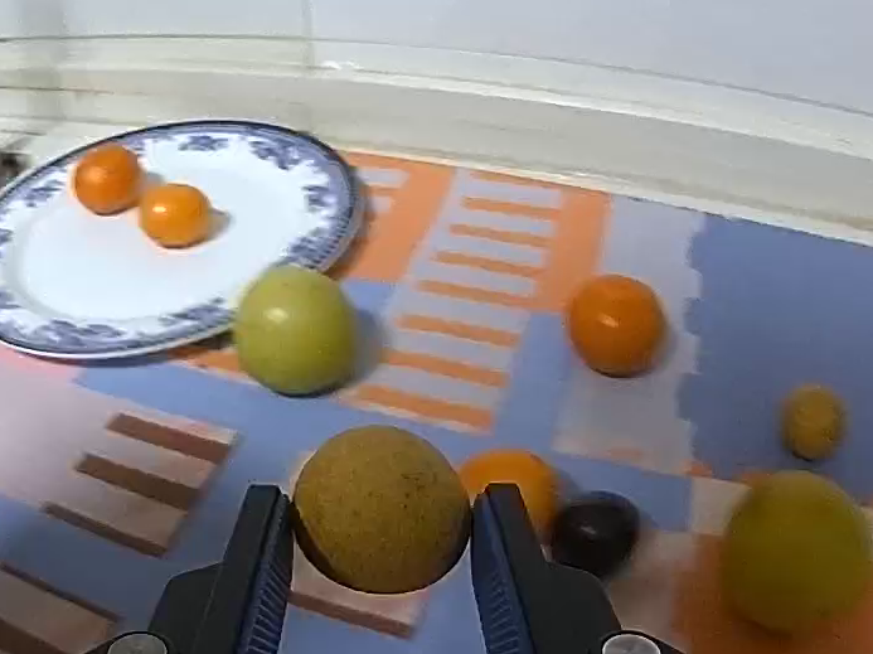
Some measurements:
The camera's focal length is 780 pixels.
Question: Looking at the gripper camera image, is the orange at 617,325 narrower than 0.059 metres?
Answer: Yes

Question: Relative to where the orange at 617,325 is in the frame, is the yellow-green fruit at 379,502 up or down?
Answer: Down

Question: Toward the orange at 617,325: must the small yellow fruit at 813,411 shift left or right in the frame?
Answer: Left

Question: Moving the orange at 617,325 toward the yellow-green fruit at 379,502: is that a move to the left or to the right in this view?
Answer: Left

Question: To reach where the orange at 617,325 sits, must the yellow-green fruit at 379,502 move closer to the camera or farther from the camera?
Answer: Farther

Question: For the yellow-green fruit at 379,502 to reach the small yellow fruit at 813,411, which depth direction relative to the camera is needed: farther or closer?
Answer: Farther

